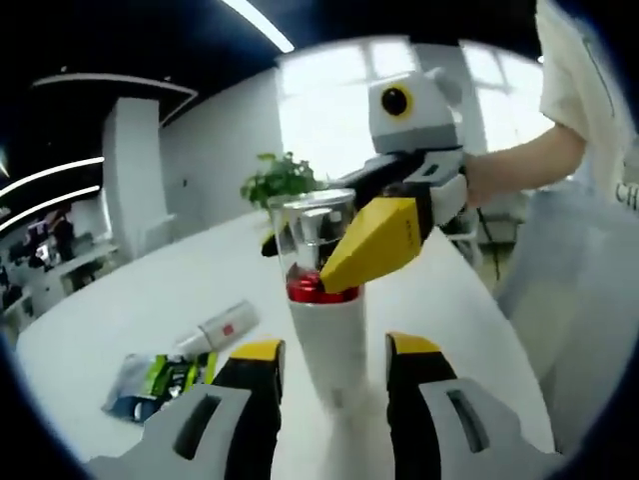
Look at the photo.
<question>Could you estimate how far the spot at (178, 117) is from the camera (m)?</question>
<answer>2.475 metres.</answer>
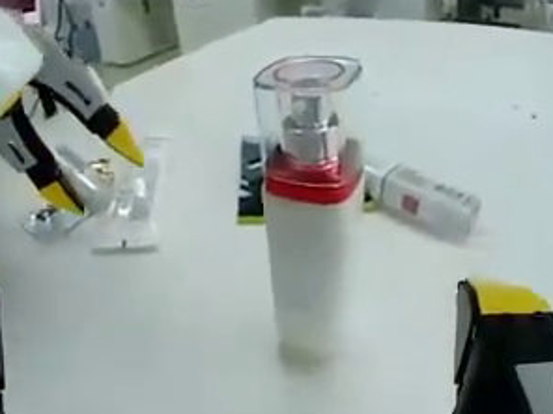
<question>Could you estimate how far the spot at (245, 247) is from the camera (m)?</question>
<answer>0.317 metres.</answer>
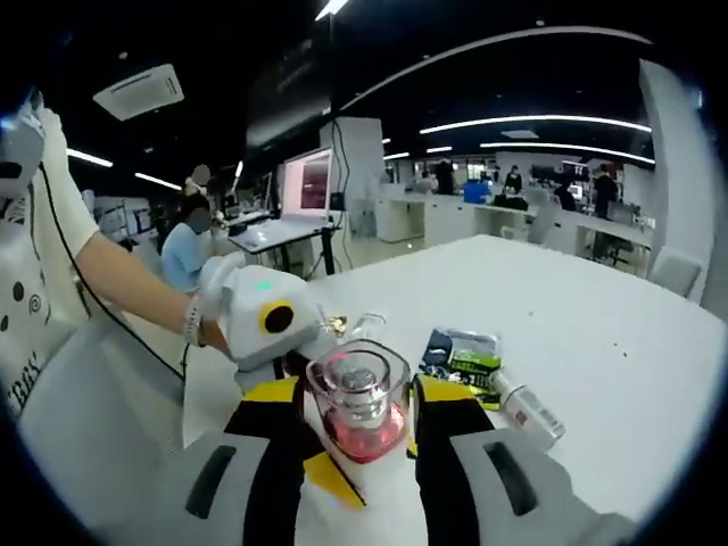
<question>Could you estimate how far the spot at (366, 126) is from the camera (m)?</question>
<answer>4.195 metres.</answer>
